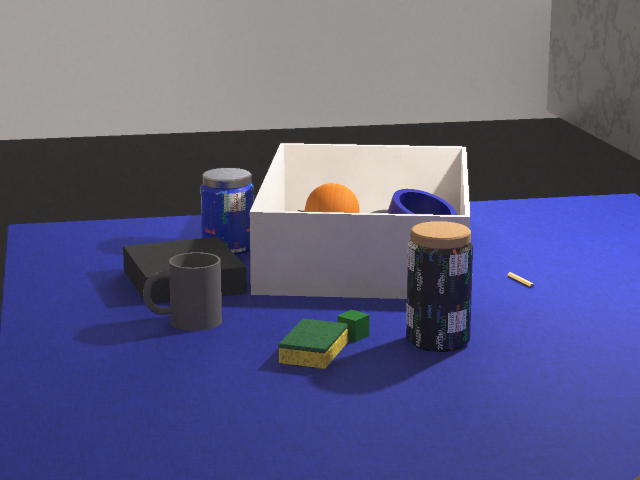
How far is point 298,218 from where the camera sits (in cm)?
201.0

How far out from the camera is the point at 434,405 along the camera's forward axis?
1.686 meters

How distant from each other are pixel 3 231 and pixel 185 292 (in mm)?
3471

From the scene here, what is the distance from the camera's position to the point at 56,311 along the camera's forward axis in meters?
1.984

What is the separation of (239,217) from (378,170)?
29.6 centimetres

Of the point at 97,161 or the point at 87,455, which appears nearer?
the point at 87,455

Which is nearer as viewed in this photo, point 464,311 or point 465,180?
point 464,311

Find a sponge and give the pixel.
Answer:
(313, 343)

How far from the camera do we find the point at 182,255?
194.5cm

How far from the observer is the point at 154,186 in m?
5.817

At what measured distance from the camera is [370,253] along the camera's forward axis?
6.618 feet

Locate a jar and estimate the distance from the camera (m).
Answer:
(439, 286), 1.811 m

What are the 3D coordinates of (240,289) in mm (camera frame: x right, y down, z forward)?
(-111, 69, 2049)

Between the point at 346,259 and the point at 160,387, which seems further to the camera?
the point at 346,259

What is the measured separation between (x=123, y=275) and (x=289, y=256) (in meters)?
0.264

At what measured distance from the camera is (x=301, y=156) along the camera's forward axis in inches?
94.13

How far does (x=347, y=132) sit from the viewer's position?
22.009 feet

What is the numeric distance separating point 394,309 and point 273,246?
0.188m

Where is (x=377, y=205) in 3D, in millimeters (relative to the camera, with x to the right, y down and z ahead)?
(94, -56, 2405)
